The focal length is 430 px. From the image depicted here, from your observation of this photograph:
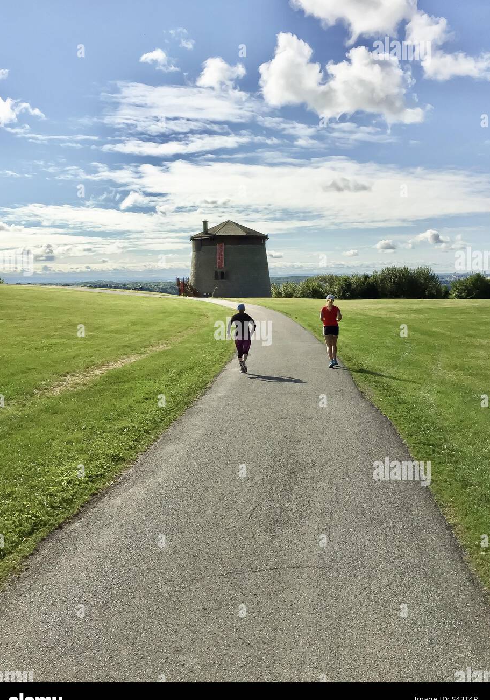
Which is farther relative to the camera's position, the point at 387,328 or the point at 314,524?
the point at 387,328

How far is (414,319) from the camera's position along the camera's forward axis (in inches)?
1380

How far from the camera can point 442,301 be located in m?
51.1

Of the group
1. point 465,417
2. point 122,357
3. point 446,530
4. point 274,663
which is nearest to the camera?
point 274,663

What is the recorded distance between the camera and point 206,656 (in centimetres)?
398

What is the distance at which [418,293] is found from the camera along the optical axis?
73.5 m

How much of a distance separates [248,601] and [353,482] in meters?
3.30

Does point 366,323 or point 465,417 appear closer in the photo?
point 465,417

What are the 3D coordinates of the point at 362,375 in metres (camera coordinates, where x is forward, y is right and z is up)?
(15.15, 4.14, -0.88)

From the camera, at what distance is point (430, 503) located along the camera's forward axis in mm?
6735

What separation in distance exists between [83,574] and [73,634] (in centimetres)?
94

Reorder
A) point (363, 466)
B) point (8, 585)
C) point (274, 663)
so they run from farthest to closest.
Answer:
point (363, 466) → point (8, 585) → point (274, 663)

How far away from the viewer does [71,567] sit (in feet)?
17.4

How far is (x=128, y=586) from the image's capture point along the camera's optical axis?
194 inches

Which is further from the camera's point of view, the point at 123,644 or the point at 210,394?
the point at 210,394

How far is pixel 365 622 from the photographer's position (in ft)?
14.2

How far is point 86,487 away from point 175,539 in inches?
94.5

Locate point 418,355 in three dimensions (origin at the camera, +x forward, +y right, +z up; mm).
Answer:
(20190, 8132, -266)

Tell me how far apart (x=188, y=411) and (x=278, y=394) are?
9.18 feet

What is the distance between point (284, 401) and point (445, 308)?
36269mm

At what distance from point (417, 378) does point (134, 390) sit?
393 inches

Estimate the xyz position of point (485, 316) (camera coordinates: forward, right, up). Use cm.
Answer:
(3613, 2010, 281)

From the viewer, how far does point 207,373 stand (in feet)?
50.4
